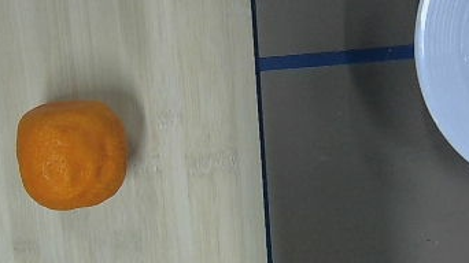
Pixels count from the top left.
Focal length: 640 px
Rotate the picture 90 degrees clockwise: which edge, bottom or top, is the orange @ (x=70, y=140) now closer to?
(A) bottom
(B) top
Answer: B
Someone facing the camera is told to glance toward the orange @ (x=70, y=140). With 12 o'clock straight ahead, should they glance nearer 3 o'clock or 9 o'clock?
(A) 9 o'clock
(B) 3 o'clock
Answer: B
